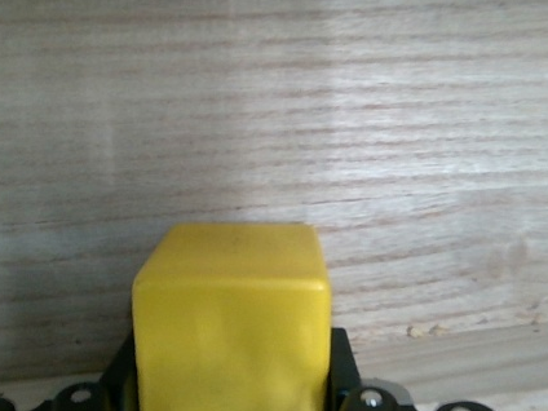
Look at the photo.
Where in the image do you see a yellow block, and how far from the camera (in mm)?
(231, 336), 125 mm

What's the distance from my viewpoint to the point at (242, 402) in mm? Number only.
129

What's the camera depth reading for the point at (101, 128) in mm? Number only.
160

